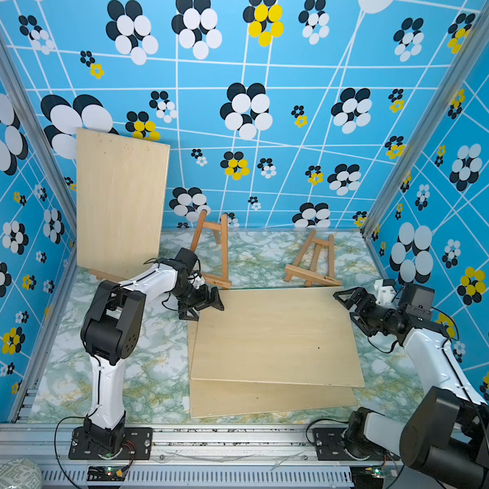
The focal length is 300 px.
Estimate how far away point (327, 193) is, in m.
1.135
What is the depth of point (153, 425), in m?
0.794
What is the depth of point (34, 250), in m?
0.959
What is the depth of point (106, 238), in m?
0.957
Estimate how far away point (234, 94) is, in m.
0.881
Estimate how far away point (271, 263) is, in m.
1.121
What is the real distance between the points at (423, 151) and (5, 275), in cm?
130.3
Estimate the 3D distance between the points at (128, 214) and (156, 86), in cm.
37.2
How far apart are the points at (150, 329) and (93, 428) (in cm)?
34.8
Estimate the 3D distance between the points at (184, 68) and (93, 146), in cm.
33.6
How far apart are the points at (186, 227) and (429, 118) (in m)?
0.878
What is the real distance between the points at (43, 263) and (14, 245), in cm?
16.4
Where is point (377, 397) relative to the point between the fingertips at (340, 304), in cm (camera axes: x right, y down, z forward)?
9.1, 25.2, -2.7
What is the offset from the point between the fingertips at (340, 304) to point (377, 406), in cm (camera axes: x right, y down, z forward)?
8.2, 26.9, -4.3
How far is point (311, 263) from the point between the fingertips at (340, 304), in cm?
28.9
